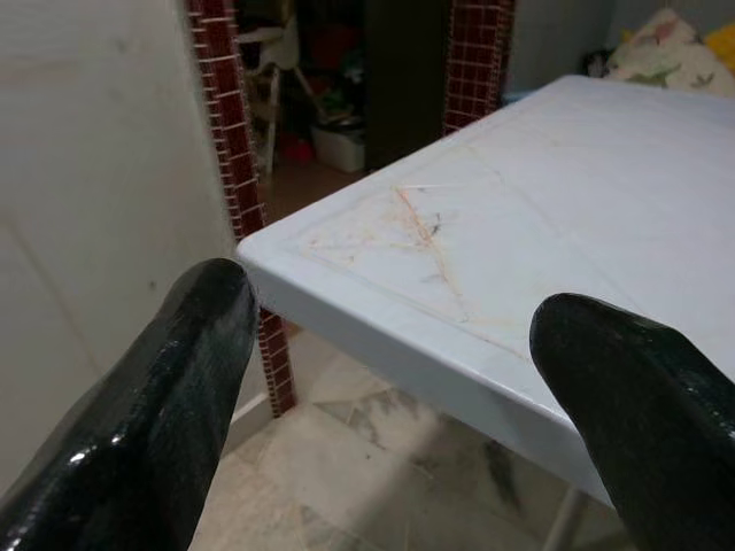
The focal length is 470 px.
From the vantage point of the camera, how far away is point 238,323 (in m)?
0.090

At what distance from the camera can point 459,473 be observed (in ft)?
3.075

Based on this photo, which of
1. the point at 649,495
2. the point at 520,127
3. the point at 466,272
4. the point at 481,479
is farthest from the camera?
the point at 481,479

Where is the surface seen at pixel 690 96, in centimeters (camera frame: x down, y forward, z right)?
(-32.0, 84.1, 58.6)

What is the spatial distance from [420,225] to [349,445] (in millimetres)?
741

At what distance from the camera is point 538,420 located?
0.234 meters

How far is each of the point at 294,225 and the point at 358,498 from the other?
2.318ft

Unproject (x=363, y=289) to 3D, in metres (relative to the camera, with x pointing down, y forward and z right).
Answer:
(0.012, 0.320, -0.004)

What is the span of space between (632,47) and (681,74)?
0.159 metres

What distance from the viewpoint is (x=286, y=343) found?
0.998m

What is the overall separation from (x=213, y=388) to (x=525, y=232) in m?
0.348

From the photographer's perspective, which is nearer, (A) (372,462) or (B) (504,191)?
(B) (504,191)

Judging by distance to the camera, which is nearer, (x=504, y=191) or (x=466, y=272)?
(x=466, y=272)

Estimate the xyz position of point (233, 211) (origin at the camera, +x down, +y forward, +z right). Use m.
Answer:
(-0.106, 0.805, -0.234)

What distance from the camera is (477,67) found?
1302 mm

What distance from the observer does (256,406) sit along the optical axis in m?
1.012

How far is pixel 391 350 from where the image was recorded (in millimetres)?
288

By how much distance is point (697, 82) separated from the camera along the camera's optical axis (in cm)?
110.3

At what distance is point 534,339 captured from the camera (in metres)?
0.106

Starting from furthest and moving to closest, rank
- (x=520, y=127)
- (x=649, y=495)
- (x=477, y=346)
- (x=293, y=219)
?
(x=520, y=127)
(x=293, y=219)
(x=477, y=346)
(x=649, y=495)

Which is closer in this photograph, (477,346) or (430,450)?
(477,346)

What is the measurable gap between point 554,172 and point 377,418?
2.425 ft

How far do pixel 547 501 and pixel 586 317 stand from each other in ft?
3.124
